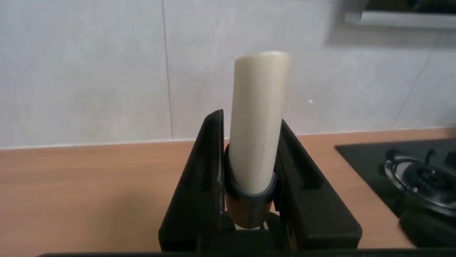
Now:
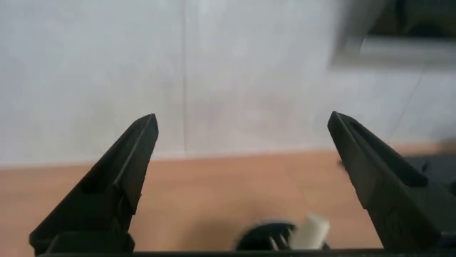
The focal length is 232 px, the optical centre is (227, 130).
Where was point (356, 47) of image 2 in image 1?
[355, 19]
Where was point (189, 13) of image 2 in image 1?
out of view
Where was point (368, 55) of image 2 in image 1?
[370, 29]
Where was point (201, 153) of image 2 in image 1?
[190, 137]
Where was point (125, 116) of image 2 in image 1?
[106, 98]
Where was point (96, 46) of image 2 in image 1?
[67, 20]
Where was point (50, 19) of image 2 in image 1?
out of view
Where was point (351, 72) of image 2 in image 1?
[351, 49]
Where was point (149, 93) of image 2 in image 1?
[130, 73]
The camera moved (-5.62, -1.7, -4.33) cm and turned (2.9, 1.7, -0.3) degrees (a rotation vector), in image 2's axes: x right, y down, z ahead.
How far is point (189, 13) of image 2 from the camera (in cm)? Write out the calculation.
In image 1: out of view, so can't triangulate
Estimated depth ≈ 57.2 cm
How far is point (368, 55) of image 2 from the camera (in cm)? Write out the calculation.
In image 1: (370, 29)
Lens distortion: small
With the camera's turn undone = (370, 29) rotated by (-2.9, -1.7, 0.3) degrees = (358, 45)
Shift in x = 358 - 368 = -10 px
Pixels from centre = 358 - 227 = 131 px
Depth = (focal length × move right - pixels from centre × move ahead) / shift = (232 × (-5.62) - 131 × (-4.33)) / (-10) = (-1303.84 - (-567.23)) / (-10) = -736.61 / (-10) = 73.7 cm
